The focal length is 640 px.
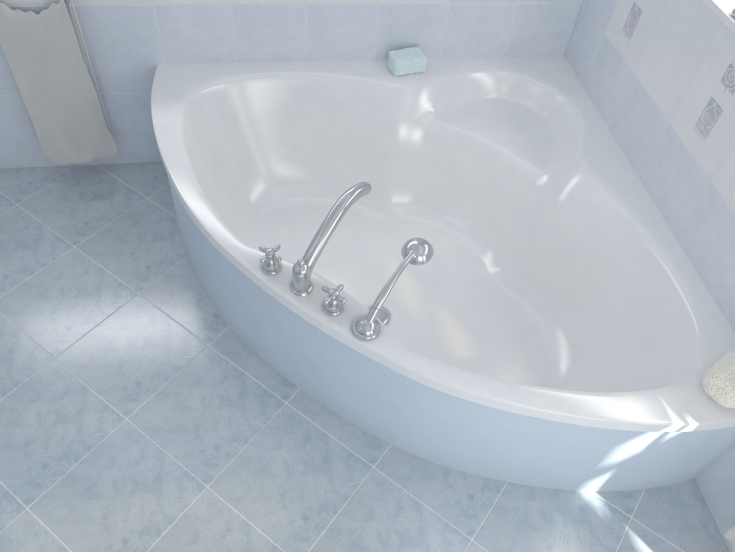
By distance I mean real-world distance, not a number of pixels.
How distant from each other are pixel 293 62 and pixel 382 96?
355mm

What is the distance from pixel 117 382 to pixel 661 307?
5.37ft

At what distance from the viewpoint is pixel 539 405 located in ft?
4.94

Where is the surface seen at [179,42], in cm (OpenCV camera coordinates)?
(-66, -81, 222)

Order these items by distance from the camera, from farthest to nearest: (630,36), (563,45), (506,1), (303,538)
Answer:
1. (563,45)
2. (506,1)
3. (630,36)
4. (303,538)

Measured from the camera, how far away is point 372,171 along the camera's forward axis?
7.98 feet

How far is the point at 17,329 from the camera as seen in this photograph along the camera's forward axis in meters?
2.05

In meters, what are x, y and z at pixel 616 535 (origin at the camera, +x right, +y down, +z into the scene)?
(0.69, 0.72, 1.77)

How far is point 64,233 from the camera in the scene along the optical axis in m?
2.32

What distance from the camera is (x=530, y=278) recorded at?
2.23m

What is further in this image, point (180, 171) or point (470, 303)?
point (470, 303)

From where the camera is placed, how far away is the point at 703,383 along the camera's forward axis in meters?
1.55

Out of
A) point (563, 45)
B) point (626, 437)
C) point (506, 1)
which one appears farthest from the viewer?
point (563, 45)

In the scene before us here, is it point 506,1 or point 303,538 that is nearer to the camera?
point 303,538

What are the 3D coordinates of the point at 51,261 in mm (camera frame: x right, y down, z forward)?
(-1112, -52, 2239)

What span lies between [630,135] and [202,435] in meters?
1.66

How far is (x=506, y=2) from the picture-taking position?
2.29m

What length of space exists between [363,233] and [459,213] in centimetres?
37

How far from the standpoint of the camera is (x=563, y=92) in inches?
92.5

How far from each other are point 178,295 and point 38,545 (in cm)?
85

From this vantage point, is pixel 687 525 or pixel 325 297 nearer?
pixel 325 297

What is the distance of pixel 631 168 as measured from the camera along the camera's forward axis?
2093mm

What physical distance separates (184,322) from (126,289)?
25 cm
